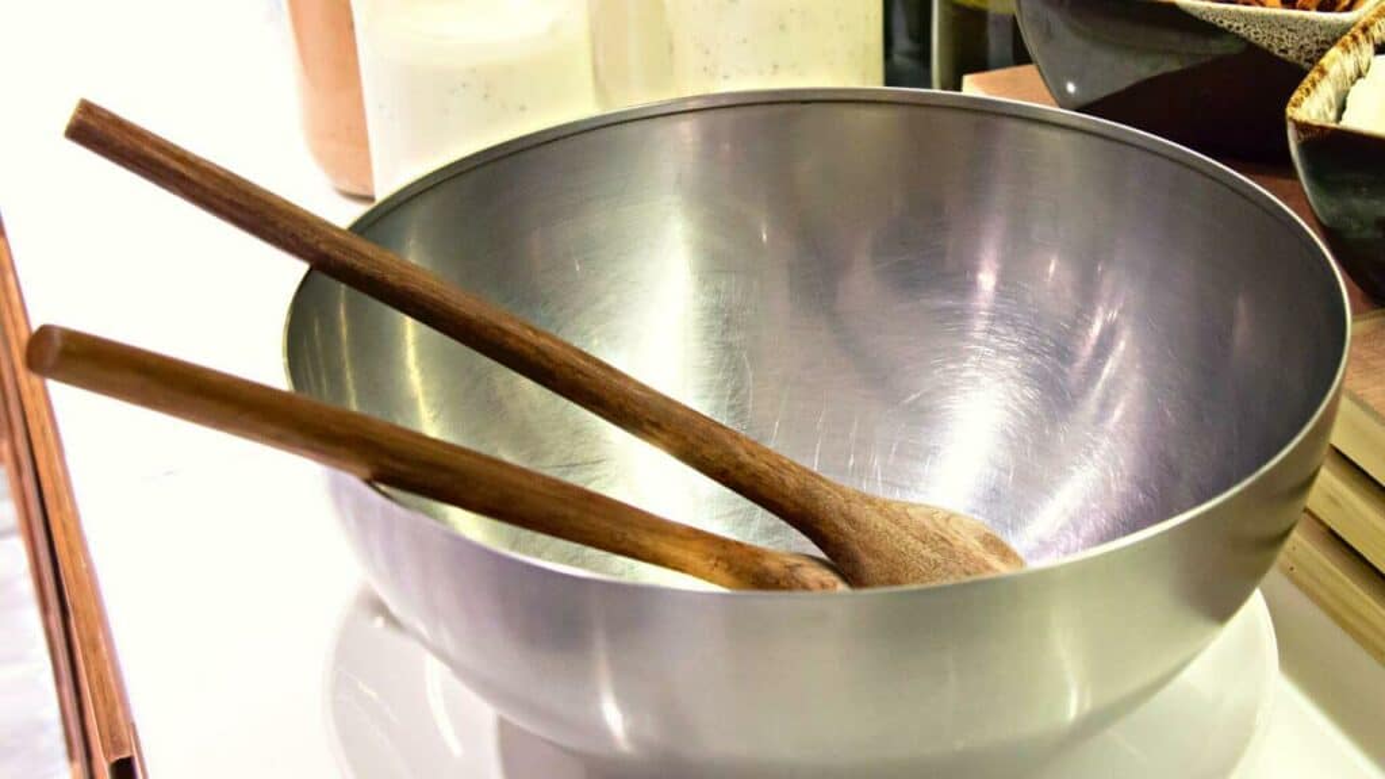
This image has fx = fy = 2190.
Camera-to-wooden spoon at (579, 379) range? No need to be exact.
~558 millimetres
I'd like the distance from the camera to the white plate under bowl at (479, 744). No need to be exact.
~576 millimetres
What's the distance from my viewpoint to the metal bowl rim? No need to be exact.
~662 millimetres
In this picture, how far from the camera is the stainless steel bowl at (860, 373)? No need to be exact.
~694 millimetres
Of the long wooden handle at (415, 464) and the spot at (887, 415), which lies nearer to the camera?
The long wooden handle at (415, 464)
